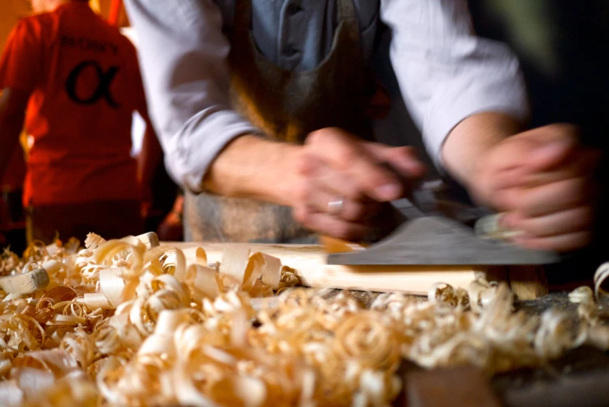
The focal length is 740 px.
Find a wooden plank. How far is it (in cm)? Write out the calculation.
Location: (351, 275)
Edge pixels: (171, 244), (502, 277)
Size in the image = sqrt((502 - 171)^2 + (277 - 244)^2) = 333 px
Physical size ≈ 36.0 cm
Distance = focal length * physical size / size in the image = 740 * 36.0 / 333 = 80.0 cm
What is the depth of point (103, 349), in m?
0.642
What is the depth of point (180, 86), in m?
1.011
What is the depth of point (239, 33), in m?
1.170
